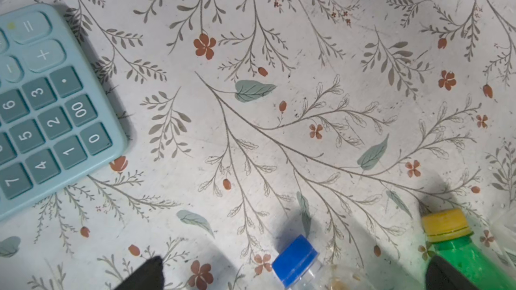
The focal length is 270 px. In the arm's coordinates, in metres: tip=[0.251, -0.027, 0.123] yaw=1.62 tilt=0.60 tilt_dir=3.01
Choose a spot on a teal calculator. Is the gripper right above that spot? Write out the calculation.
Teal calculator: pixel (18, 127)
Going straight down, the gripper lands at: (272, 211)
Error right in the image ~ -0.167 m
Error up in the image ~ 0.058 m
Image right, in the arm's axes = (cos(yaw), sin(yaw)) = (cos(1.62), sin(1.62)) = (-0.049, 0.999)
Image up, in the arm's axes = (-sin(yaw), cos(yaw)) = (-0.999, -0.049)
Move = error right * image right + error up * image up = -0.167 * (-0.049, 0.999) + 0.058 * (-0.999, -0.049) = (-0.050, -0.170) m
Target = tip + move = (0.251, -0.027) + (-0.050, -0.170) = (0.201, -0.197) m
Distance to move = sqrt((-0.050)**2 + (-0.170)**2) = 0.177 m
Lined up (within 0.02 m)? 0.177 >= 0.02, so no
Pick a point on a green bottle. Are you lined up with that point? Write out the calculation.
Green bottle: pixel (449, 232)
Going straight down, the gripper lands at: (272, 211)
Error right in the image ~ 0.124 m
Error up in the image ~ -0.011 m
Image right, in the arm's axes = (cos(yaw), sin(yaw)) = (cos(1.62), sin(1.62)) = (-0.049, 0.999)
Image up, in the arm's axes = (-sin(yaw), cos(yaw)) = (-0.999, -0.049)
Move = error right * image right + error up * image up = 0.124 * (-0.049, 0.999) + (-0.011) * (-0.999, -0.049) = (0.005, 0.124) m
Target = tip + move = (0.251, -0.027) + (0.005, 0.124) = (0.256, 0.097) m
Distance to move = sqrt(0.005**2 + 0.124**2) = 0.124 m
Lined up (within 0.02 m)? 0.124 >= 0.02, so no
